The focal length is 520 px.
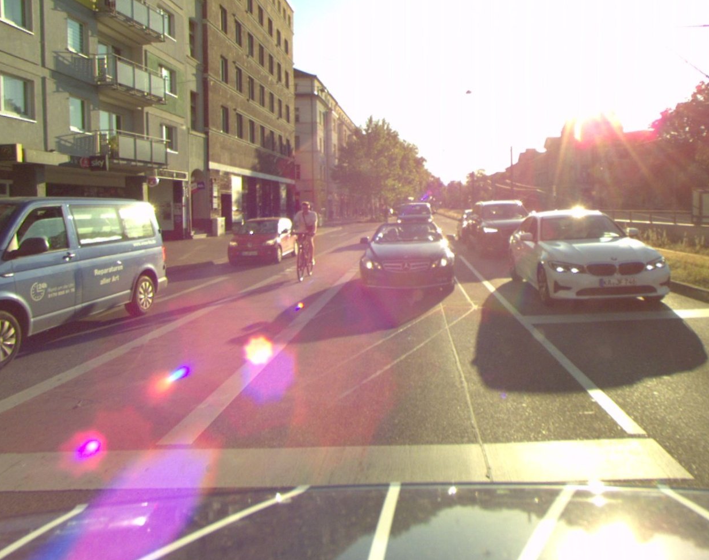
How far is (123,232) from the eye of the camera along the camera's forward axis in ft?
27.7

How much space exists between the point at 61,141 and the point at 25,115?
56.7 inches

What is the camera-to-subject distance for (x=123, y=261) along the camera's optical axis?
8.29 meters

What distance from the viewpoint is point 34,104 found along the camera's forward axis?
17.0 meters

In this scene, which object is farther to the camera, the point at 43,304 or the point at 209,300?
the point at 209,300

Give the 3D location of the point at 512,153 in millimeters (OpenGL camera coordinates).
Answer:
(15757, 12610, -49586)

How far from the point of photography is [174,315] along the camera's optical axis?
944cm

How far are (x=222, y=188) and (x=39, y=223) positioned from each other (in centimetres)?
2564

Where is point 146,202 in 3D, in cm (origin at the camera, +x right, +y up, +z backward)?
(-925, 359, -2409)

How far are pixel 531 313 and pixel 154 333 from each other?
228 inches

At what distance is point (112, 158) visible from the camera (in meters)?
21.0

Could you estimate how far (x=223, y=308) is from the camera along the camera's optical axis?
9.93 meters

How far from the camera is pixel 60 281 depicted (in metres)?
6.92

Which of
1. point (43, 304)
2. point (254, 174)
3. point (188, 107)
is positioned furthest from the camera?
point (254, 174)

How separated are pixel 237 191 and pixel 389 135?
43767mm

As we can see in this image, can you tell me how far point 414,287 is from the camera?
927 cm

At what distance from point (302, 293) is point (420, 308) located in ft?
10.3

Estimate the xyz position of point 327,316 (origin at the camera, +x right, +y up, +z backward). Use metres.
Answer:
(-0.40, -0.56, -8.72)

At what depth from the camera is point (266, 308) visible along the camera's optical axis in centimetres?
978

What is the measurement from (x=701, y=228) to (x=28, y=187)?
21964 millimetres

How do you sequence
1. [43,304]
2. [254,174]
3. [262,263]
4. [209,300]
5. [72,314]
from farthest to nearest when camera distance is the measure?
[254,174], [262,263], [209,300], [72,314], [43,304]

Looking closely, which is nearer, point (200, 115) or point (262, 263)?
point (262, 263)

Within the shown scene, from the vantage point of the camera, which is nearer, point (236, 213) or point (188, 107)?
point (188, 107)
